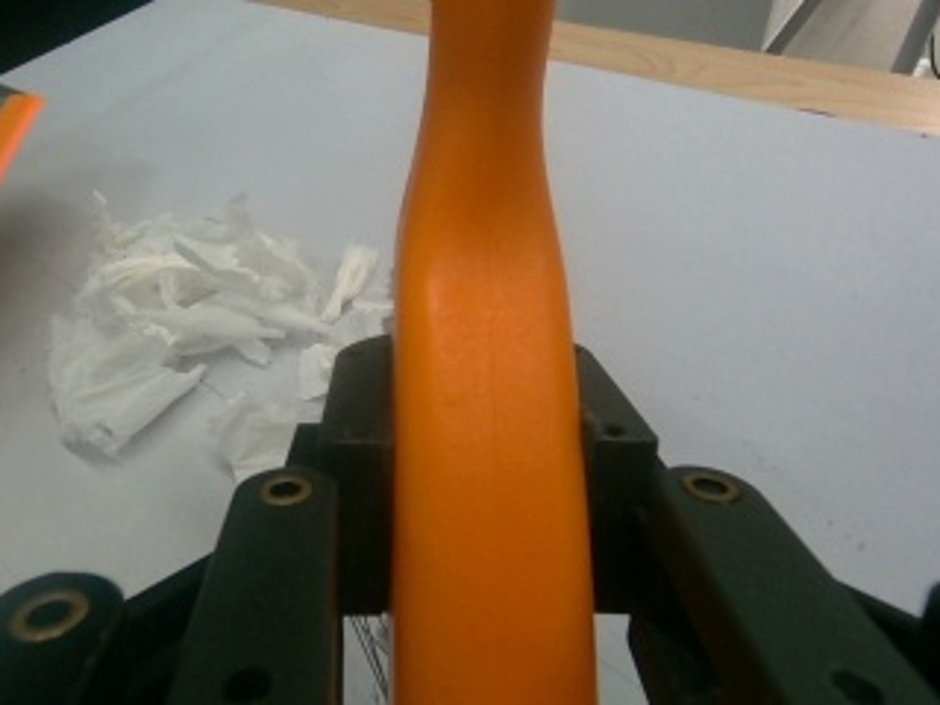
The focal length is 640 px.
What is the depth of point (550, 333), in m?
0.084
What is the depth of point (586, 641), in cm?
6.9
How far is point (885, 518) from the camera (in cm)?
18.5
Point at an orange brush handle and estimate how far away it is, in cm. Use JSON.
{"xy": [492, 597], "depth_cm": 6.9}
